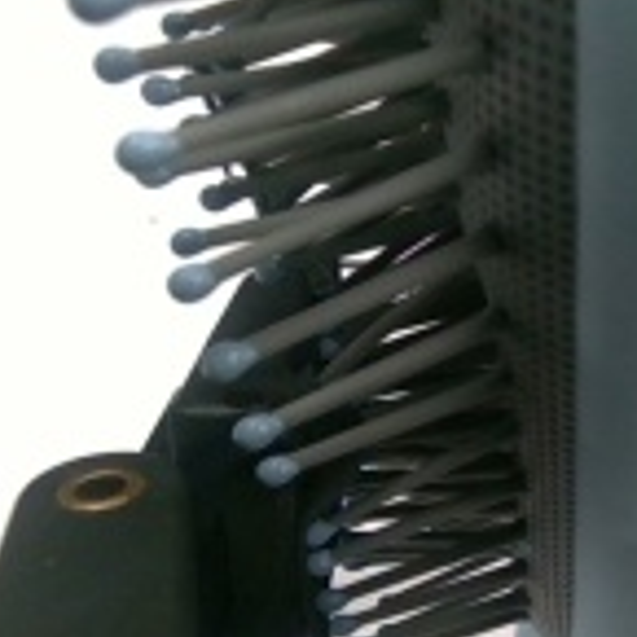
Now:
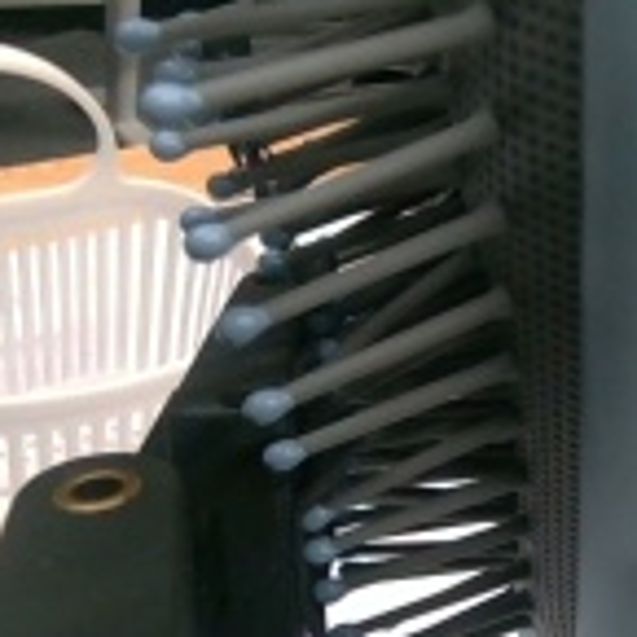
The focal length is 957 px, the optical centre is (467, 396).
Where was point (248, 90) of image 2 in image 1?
moved
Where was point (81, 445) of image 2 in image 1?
out of view
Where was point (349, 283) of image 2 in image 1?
moved
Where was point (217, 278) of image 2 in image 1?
out of view
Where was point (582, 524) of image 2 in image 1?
on the gripper
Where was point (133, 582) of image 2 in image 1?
on the gripper
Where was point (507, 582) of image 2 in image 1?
on the gripper
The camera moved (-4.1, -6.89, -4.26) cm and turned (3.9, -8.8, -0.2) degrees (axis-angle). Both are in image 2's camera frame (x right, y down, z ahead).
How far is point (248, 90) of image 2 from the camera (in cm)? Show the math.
Same point in image 1: it moved, so can't triangulate
Estimated depth ~ 7.2 cm
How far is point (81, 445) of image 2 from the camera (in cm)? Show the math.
Same point in image 1: out of view, so can't triangulate
Estimated depth ~ 25.7 cm
